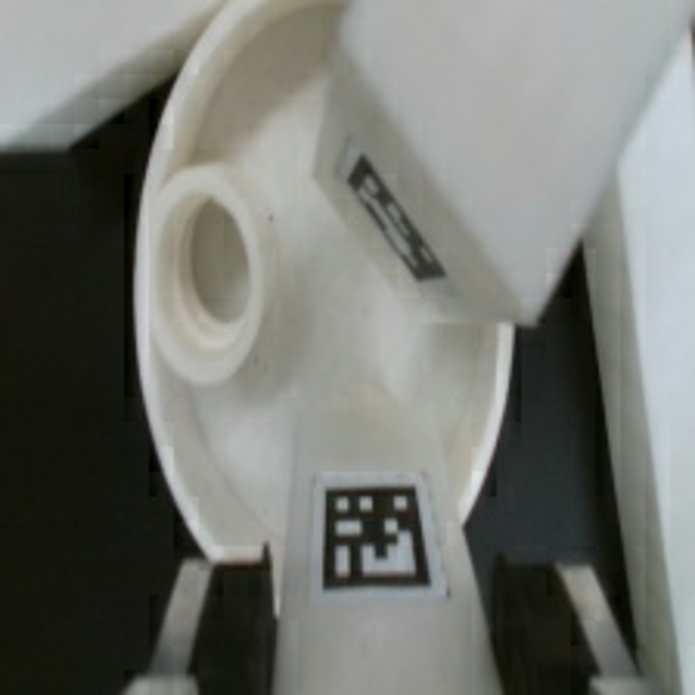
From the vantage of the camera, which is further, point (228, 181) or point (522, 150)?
point (228, 181)

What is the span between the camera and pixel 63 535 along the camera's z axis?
0.174 metres

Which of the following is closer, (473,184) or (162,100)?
(473,184)

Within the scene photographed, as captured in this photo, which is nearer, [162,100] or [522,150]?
[522,150]

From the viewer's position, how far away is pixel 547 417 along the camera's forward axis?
0.161 meters

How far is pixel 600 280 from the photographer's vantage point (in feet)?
0.478

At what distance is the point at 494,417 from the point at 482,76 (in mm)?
82

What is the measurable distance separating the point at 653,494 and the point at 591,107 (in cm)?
9.8

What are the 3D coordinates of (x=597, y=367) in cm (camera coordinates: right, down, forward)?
(7.9, 0.5, 15.9)

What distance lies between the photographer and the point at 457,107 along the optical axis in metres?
0.066

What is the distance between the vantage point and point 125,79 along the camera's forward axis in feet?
0.458

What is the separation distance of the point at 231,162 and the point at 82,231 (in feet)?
0.174

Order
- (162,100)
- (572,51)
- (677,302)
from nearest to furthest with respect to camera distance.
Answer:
1. (572,51)
2. (677,302)
3. (162,100)

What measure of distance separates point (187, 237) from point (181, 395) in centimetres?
2.7

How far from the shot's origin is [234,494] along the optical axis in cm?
15.9

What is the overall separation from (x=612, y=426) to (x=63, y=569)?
189mm

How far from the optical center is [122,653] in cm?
17.9

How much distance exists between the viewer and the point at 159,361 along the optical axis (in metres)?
0.139

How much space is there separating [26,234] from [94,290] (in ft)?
0.080

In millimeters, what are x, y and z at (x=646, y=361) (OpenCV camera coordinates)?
(78, 3, 130)

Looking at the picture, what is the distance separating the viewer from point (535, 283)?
0.222ft

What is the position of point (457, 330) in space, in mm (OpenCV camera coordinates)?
(33, -2, 154)

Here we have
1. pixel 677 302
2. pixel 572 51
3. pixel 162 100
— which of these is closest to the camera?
pixel 572 51
